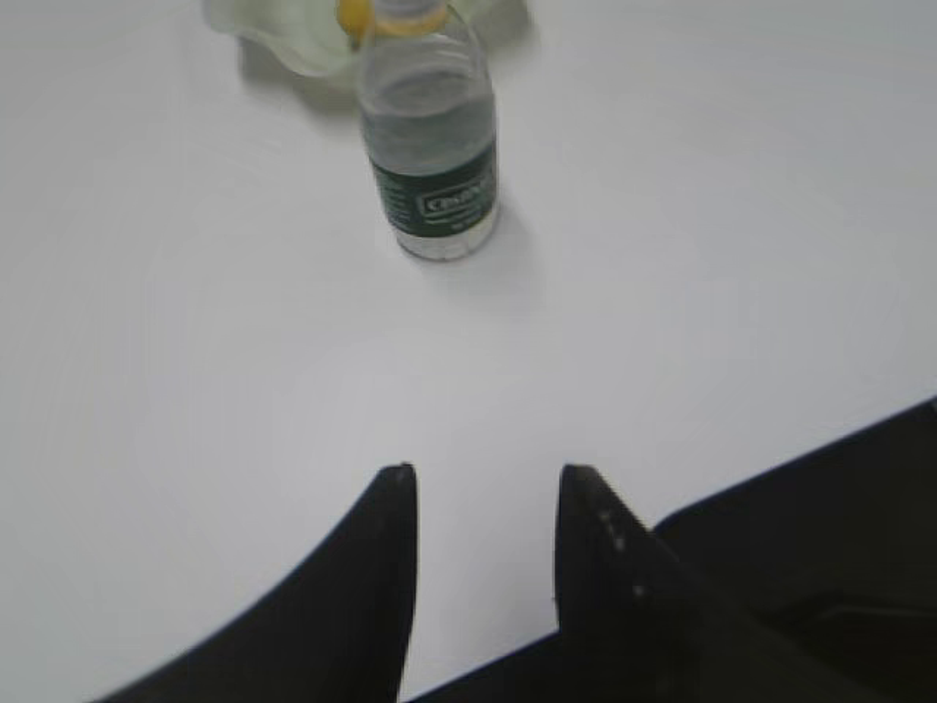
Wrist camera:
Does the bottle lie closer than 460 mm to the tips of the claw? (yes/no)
Yes.
